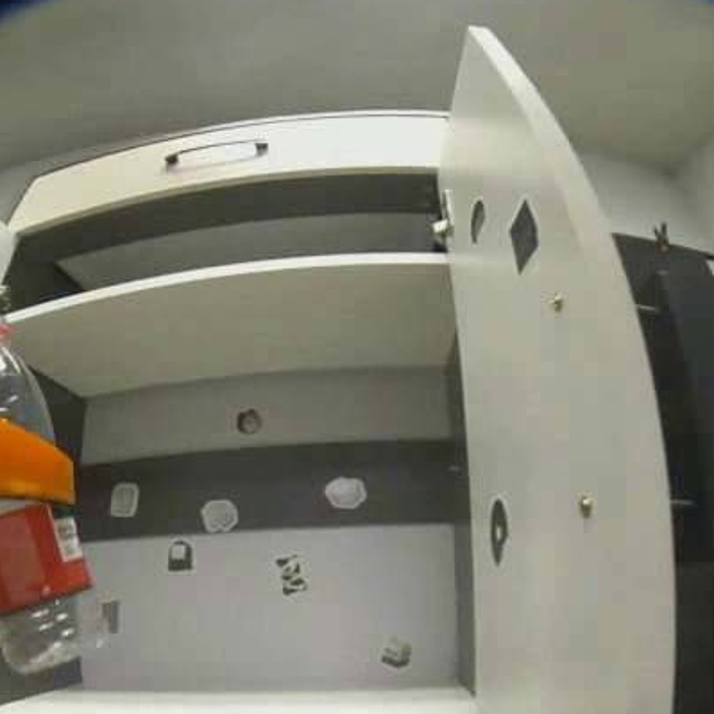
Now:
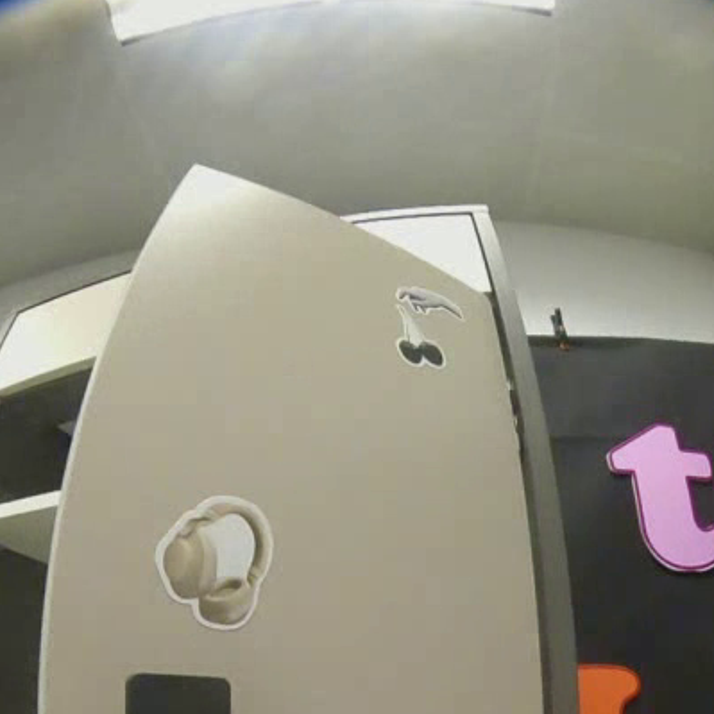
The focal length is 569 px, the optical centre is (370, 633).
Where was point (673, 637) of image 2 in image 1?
hidden
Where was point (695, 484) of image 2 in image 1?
hidden
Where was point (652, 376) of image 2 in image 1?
hidden
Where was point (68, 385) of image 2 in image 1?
[75, 231]
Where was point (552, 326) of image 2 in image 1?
hidden
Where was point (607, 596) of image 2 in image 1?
hidden
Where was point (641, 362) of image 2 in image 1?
hidden
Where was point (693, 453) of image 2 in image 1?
hidden
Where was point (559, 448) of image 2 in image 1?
hidden
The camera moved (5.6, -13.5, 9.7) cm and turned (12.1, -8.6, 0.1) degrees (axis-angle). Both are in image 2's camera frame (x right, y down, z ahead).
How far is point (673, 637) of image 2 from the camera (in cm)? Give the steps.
Match in image 1: hidden, so can't triangulate
Estimated depth ≈ 71.6 cm
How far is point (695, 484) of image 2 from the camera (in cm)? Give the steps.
Match in image 1: hidden, so can't triangulate
Estimated depth ≈ 74.6 cm
